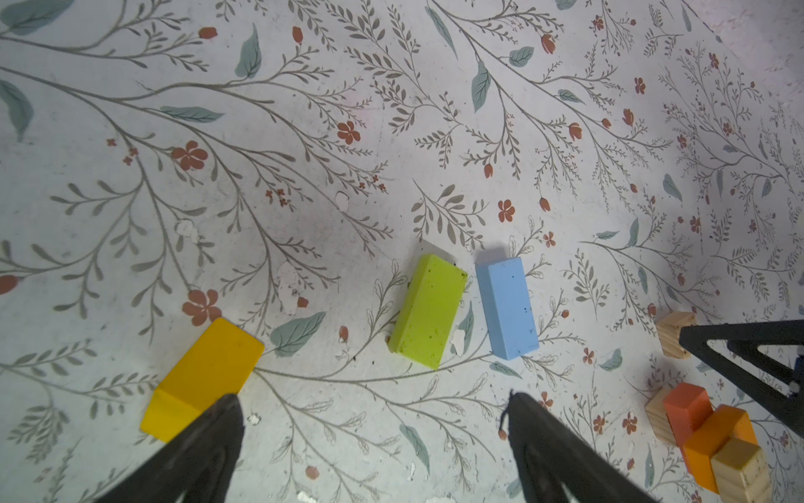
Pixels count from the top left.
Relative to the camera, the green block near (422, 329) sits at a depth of 17.0 centimetres.
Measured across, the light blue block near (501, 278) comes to 3.2 centimetres.
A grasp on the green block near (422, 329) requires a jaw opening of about 3.2 centimetres.
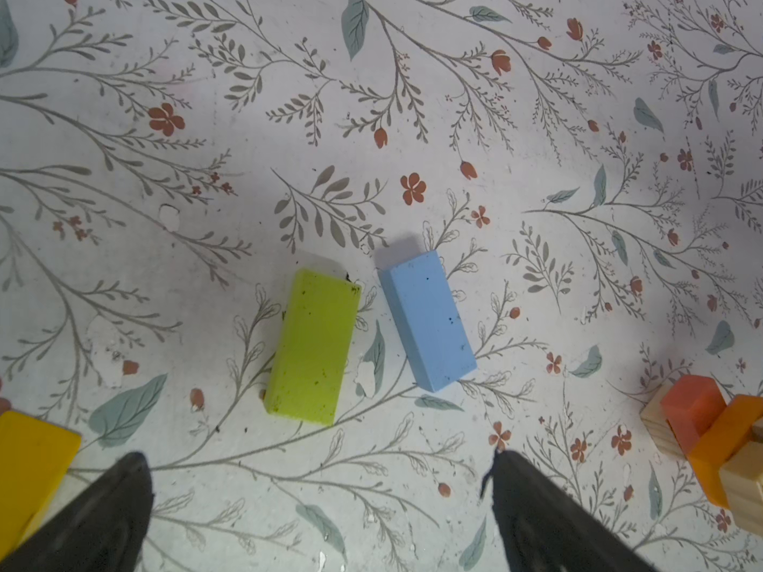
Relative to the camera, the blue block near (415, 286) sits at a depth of 17.9 centimetres.
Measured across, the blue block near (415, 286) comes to 3.1 centimetres.
